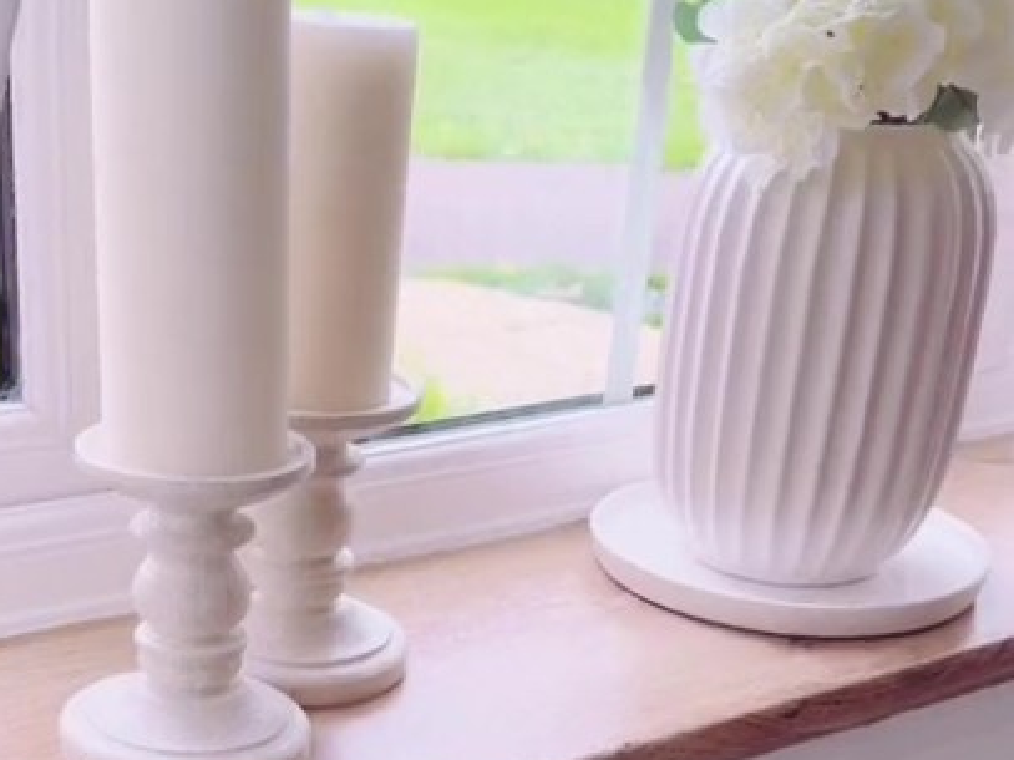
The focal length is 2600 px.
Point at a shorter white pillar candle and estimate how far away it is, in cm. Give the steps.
Pixel: (345, 203)
Endpoints: (335, 407), (355, 18)
Apparent size = sqrt((355 - 335)^2 + (407 - 18)^2) = 390 px
True size: about 13.6 cm
Depth = focal length * true size / apparent size = 2600 * 13.6 / 390 = 90.7 cm
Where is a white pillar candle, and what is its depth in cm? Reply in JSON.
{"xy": [190, 145], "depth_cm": 80.9}
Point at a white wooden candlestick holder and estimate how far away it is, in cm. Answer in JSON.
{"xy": [185, 654], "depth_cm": 89.3}
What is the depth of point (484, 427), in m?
1.145
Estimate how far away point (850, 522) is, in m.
1.042
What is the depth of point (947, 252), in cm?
99.0
